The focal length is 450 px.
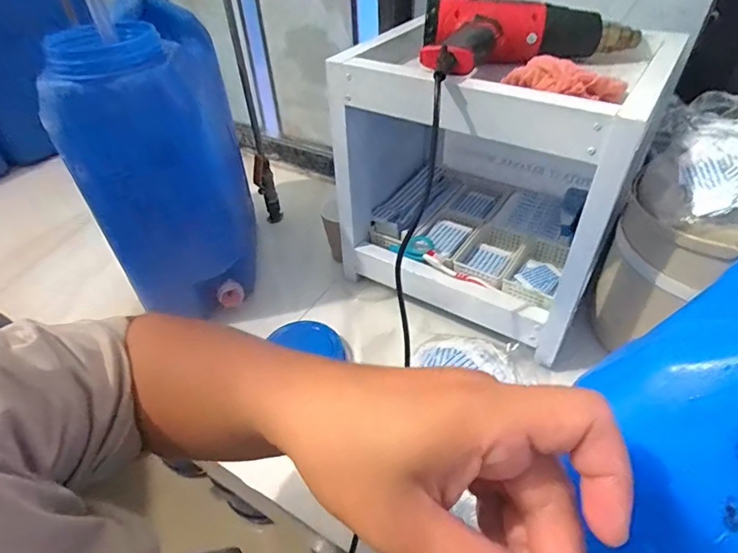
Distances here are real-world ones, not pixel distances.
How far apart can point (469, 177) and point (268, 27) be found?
47.8 cm

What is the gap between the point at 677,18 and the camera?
1.908 feet

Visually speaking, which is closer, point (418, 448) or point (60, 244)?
point (418, 448)

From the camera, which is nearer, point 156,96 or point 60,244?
point 156,96

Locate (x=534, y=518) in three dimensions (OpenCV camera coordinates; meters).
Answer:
(0.064, 0.093, 0.175)

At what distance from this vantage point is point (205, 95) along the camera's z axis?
2.049 feet

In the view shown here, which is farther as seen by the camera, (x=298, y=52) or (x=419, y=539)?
(x=298, y=52)

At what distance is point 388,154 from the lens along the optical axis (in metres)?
0.711

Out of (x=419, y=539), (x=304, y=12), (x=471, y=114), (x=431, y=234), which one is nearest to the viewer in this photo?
(x=419, y=539)

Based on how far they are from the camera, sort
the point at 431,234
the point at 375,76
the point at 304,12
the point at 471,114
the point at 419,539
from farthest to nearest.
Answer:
1. the point at 304,12
2. the point at 431,234
3. the point at 375,76
4. the point at 471,114
5. the point at 419,539

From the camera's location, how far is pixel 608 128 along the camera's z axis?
1.352 ft

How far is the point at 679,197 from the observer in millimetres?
479

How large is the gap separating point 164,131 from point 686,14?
0.672 m

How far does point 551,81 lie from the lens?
1.539 ft

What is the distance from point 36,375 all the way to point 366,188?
23.13 inches

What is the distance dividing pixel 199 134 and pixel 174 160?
0.060 metres

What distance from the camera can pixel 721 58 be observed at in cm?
56.2

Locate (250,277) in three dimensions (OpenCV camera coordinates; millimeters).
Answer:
(-191, 2, 730)

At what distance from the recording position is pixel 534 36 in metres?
0.566

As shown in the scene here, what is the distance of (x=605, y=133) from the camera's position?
0.416 metres

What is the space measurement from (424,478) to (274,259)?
0.797 meters

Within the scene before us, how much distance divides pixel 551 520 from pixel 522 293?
1.603ft

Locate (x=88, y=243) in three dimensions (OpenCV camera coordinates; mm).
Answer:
(-533, -64, 865)
